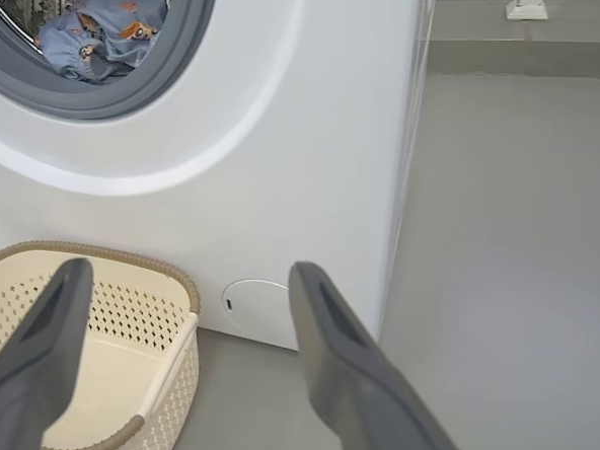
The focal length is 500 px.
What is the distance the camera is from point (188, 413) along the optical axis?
492mm

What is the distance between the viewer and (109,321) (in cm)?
58.2

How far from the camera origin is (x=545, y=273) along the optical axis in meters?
0.686

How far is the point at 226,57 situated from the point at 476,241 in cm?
48.4

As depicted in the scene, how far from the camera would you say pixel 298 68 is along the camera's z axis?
34.3cm

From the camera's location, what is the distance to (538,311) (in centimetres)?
64.1

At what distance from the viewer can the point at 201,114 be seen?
1.329ft

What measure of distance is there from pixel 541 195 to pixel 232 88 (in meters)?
0.578

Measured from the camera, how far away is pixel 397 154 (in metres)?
0.374

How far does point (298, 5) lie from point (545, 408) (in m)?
0.449

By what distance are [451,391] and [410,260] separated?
18.7 centimetres

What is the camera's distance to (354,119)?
36.1 cm

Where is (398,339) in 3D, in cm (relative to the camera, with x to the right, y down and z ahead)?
(10.5, 12.8, 60.5)

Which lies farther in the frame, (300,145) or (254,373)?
(254,373)

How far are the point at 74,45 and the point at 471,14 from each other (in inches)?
37.42

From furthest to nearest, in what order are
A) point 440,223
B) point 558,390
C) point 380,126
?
1. point 440,223
2. point 558,390
3. point 380,126

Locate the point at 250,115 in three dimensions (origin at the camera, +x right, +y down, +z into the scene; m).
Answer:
(-0.038, -0.084, 0.381)

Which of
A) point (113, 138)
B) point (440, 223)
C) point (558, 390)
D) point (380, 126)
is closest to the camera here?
point (380, 126)

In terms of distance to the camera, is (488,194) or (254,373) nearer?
(254,373)

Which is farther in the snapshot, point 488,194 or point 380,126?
point 488,194

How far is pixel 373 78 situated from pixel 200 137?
0.155 metres

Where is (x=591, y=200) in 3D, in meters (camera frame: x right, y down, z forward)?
(0.394, -0.036, 0.795)

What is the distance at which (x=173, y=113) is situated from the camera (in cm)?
41.2
